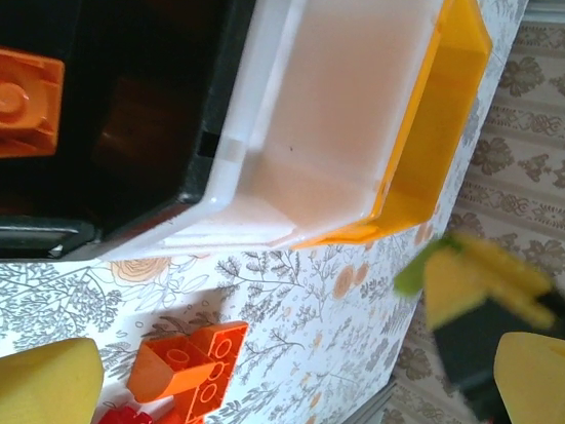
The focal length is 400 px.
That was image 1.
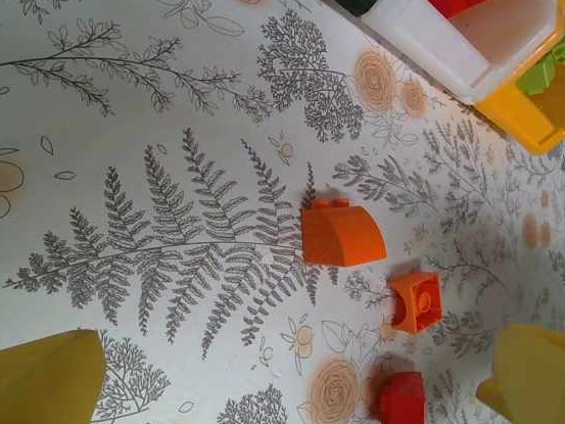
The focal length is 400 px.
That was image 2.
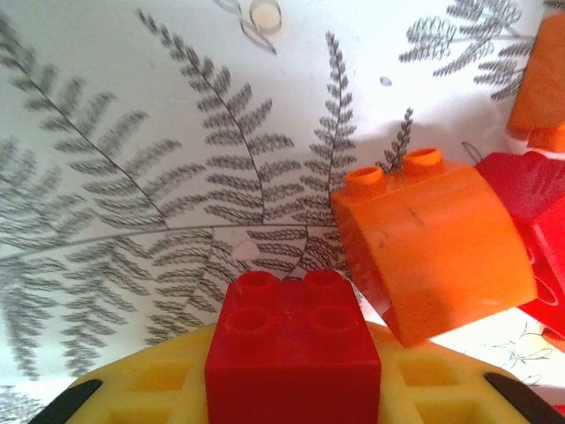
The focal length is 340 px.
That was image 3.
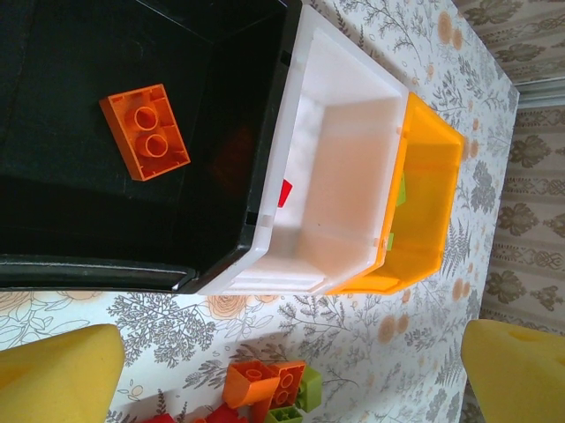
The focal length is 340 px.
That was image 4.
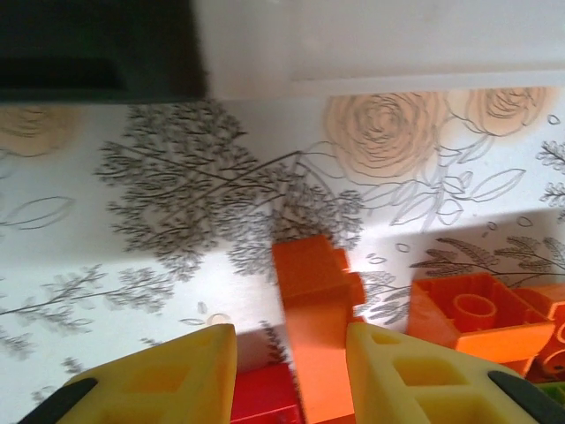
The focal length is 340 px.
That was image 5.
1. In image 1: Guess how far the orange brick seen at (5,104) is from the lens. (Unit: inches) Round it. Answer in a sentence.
The z-distance from the camera to the orange brick seen at (5,104) is 5 in.
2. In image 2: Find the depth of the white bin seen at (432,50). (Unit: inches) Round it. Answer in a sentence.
The distance between the camera and the white bin seen at (432,50) comes out to 9 in.
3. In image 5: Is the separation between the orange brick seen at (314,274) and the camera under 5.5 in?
yes
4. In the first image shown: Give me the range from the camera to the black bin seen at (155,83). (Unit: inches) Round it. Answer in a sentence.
Measured from the camera, the black bin seen at (155,83) is 5 in away.
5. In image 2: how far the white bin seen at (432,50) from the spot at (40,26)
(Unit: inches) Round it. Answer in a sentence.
Taking depth into account, the white bin seen at (432,50) and the spot at (40,26) are 8 in apart.
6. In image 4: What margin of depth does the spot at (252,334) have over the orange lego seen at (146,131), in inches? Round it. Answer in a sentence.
With the orange lego seen at (146,131) set to zero depth, the spot at (252,334) sits at 4 in.
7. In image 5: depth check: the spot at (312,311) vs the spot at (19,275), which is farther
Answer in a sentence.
Out of the spot at (312,311) and the spot at (19,275), the one further from the camera is the spot at (19,275).
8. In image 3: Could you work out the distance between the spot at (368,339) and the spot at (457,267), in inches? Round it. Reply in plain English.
Straight-line distance, the spot at (368,339) to the spot at (457,267): 1 in.
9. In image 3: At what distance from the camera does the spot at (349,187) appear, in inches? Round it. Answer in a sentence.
The spot at (349,187) appears at a camera distance of 3 in.
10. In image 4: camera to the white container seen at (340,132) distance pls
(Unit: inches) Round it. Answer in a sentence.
The white container seen at (340,132) is at a depth of 12 in.
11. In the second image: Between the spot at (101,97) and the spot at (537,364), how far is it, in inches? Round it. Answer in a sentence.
The real-world distance between the spot at (537,364) and the spot at (101,97) is approximately 6 in.
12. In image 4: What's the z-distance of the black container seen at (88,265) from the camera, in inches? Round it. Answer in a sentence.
The depth of the black container seen at (88,265) is 6 in.
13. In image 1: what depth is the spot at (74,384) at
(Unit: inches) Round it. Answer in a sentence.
The camera is separated from the spot at (74,384) by 3 in.
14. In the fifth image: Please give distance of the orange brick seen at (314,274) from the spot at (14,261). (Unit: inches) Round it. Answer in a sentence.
The spot at (14,261) lies at a distance from the orange brick seen at (314,274) of about 4 in.
